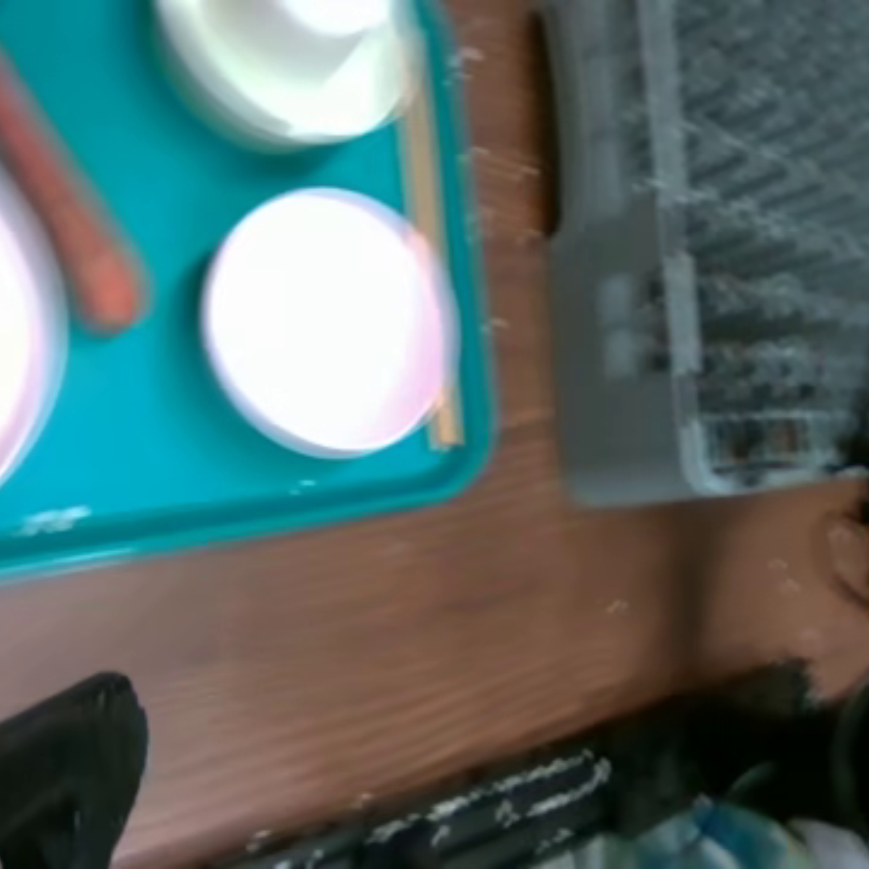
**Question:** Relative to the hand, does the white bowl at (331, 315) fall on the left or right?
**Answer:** Left.

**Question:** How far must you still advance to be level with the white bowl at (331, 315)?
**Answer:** 31.2 cm.

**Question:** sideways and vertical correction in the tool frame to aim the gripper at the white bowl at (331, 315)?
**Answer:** Left 9.5 cm and down 4.7 cm.

